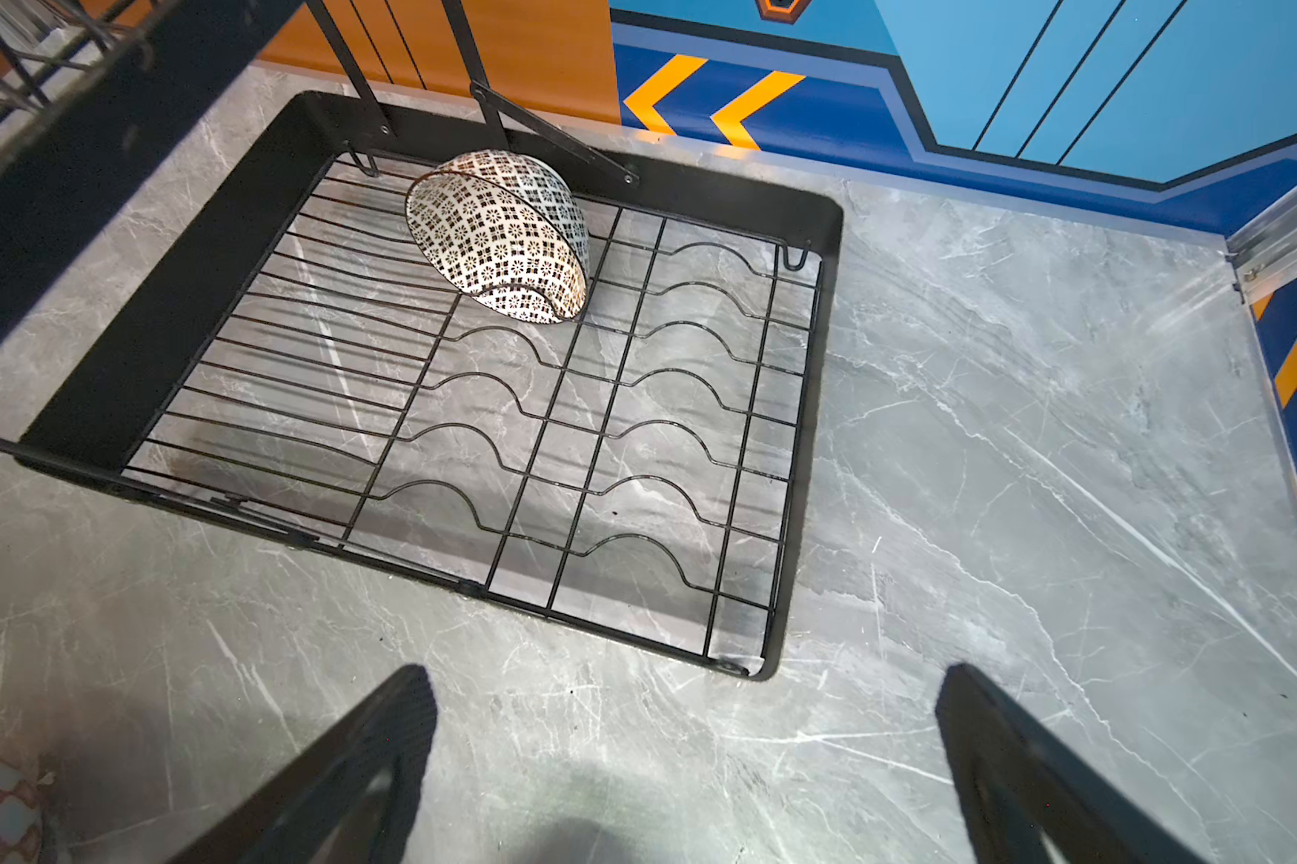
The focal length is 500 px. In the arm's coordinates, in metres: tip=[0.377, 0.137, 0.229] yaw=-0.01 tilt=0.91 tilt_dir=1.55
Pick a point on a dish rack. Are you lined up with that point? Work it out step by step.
Dish rack: at (571, 470)
Going straight down, the gripper lands at: (691, 672)
Error right in the picture ≈ -0.081 m
Error up in the picture ≈ 0.110 m
Picture right, in the arm's axes = (cos(yaw), sin(yaw)) = (cos(-0.01), sin(-0.01)) = (1.000, -0.010)
Picture up, in the arm's axes = (-sin(yaw), cos(yaw)) = (0.010, 1.000)
Move = error right × picture right + error up × picture up = -0.081 × (1.000, -0.010) + 0.110 × (0.010, 1.000) = (-0.080, 0.111) m
New position = tip + move = (0.377, 0.137) + (-0.080, 0.111) = (0.297, 0.248) m
Distance to move = √((-0.080)² + 0.111²) = 0.137 m
Lined up (within 0.02 m)? 0.137 ≥ 0.02, so no
